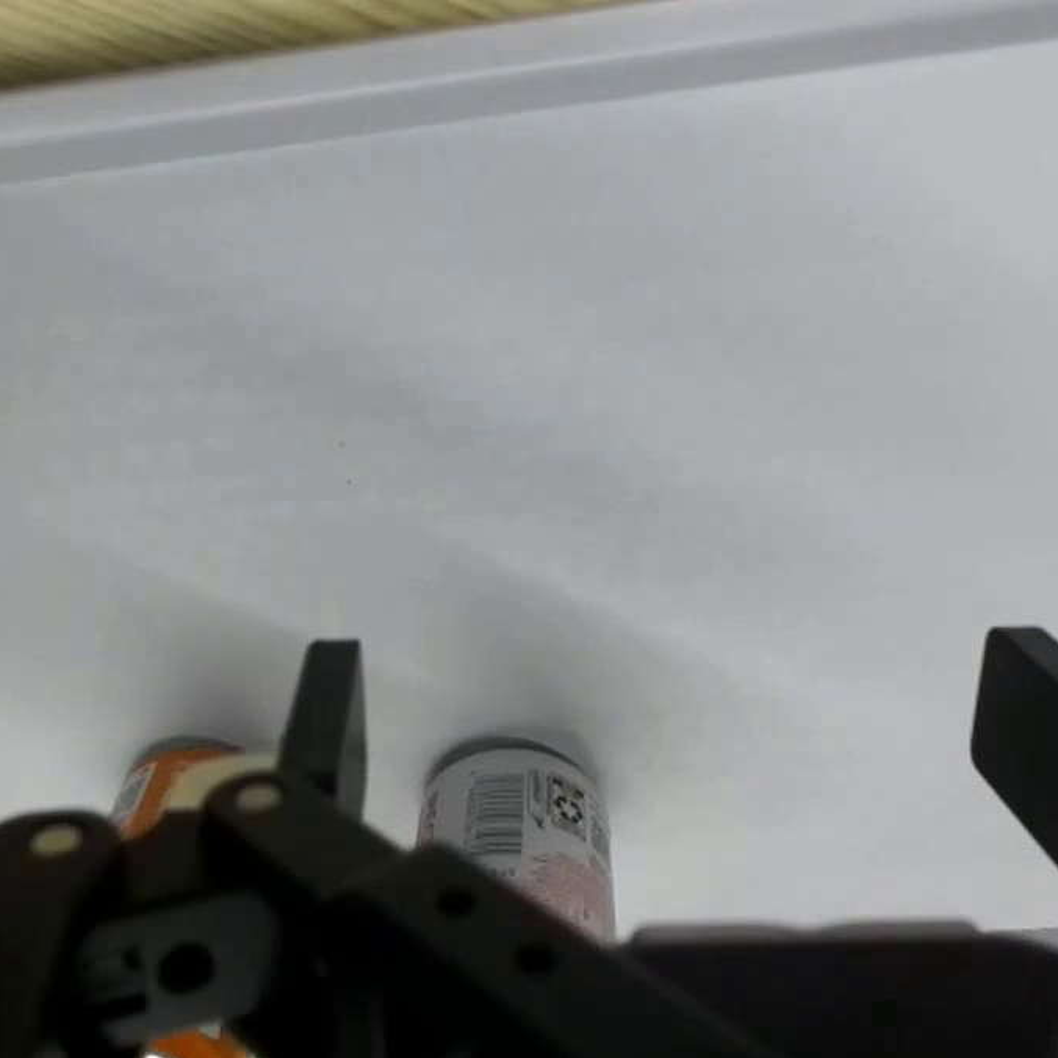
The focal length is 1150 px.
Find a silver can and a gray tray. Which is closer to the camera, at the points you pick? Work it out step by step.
Silver can: at (512, 808), depth ≈ 31.1 cm
Gray tray: at (651, 354), depth ≈ 27.4 cm
Comparison: 27.4 < 31.1
Answer: gray tray
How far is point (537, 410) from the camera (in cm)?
28.4
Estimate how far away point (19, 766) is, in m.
0.35
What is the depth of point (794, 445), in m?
0.28
